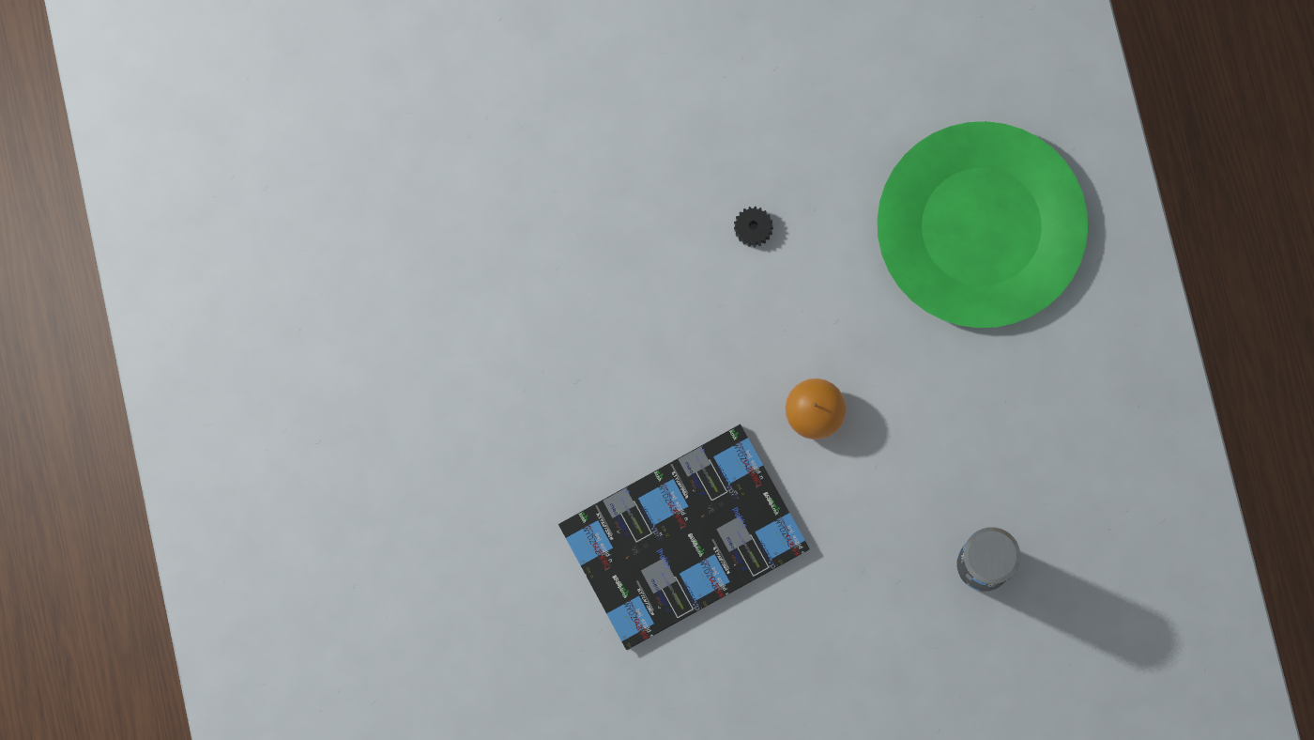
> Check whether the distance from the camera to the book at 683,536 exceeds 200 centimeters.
Yes
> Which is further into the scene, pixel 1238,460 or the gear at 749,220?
Pixel 1238,460
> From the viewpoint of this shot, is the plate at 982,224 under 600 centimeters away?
Yes
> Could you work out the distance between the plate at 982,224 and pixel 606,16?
43 centimeters
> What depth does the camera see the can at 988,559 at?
260 centimeters
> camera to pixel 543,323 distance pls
279 centimeters
